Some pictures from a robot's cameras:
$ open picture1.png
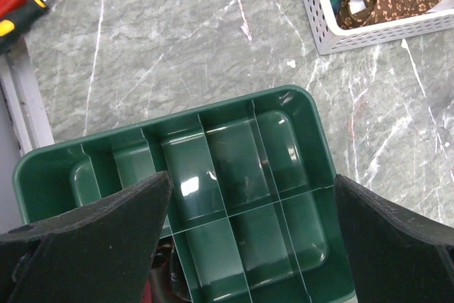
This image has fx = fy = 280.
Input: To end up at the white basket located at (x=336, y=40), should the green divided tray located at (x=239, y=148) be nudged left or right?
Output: Right
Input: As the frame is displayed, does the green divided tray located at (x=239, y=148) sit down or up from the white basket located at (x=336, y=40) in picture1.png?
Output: Down
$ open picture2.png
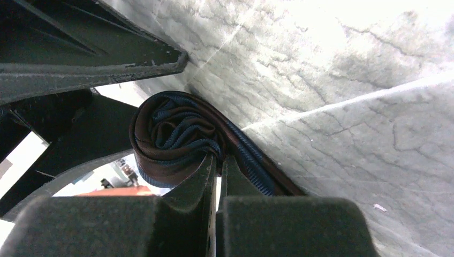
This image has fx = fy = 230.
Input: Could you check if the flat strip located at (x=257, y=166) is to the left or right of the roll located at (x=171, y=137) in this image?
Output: Right
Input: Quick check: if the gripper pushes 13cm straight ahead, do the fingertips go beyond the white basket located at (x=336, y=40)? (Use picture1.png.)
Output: No
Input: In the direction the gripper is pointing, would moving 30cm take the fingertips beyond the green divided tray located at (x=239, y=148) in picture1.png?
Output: Yes
